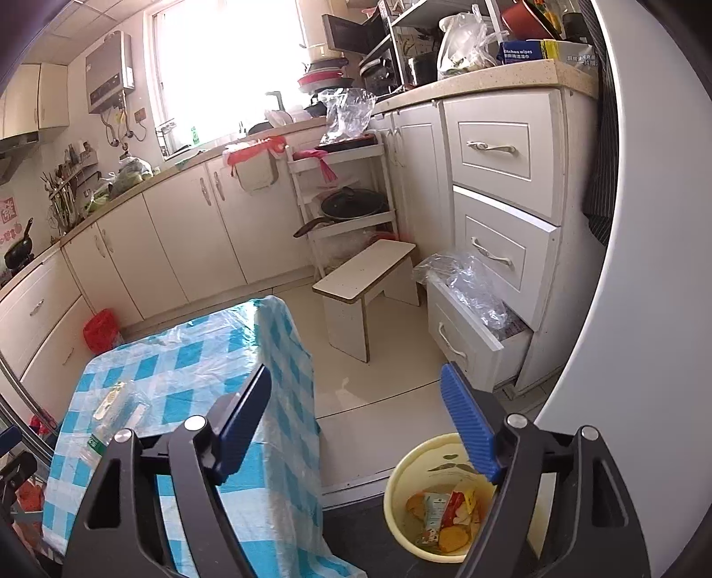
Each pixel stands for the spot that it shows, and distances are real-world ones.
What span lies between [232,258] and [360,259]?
27.88 inches

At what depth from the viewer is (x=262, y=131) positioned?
97.9cm

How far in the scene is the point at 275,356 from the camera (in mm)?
488

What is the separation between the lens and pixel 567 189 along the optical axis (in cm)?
30.1

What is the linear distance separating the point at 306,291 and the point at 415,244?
1.945 feet

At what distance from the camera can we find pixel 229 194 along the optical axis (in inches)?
42.92

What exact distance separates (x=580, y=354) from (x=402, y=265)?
0.832 m

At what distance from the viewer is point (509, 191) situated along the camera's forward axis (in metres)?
0.419

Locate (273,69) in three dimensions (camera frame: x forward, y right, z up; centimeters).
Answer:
(121.0, -51.4, 143.8)

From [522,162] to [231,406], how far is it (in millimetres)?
498

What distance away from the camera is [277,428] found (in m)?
0.315

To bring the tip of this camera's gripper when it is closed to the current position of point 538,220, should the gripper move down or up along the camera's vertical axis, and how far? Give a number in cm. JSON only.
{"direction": "up", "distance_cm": 16.7}

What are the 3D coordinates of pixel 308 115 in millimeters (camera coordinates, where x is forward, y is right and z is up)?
(1329, -276, 1067)

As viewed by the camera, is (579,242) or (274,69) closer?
(579,242)

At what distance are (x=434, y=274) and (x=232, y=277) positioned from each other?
1050 millimetres

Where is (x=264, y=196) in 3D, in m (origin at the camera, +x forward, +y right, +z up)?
(1.133, -0.415, 0.459)

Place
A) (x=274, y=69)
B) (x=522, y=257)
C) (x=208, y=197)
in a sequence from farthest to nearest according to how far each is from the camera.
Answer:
(x=274, y=69), (x=208, y=197), (x=522, y=257)

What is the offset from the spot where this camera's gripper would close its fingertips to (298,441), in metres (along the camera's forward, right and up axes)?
(0.269, -0.094, -0.199)

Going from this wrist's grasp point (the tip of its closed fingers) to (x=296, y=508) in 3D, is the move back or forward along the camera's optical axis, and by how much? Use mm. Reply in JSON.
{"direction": "forward", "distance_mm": 117}

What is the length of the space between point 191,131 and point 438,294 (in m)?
1.761

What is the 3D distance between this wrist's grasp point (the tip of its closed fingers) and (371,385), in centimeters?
71.9

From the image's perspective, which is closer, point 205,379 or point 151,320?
point 205,379

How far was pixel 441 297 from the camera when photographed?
65.6cm

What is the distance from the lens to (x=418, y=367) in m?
0.829

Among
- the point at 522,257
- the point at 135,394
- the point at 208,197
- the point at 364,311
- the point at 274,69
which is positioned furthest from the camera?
the point at 274,69

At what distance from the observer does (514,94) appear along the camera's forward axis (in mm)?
294

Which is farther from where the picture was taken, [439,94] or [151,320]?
[151,320]
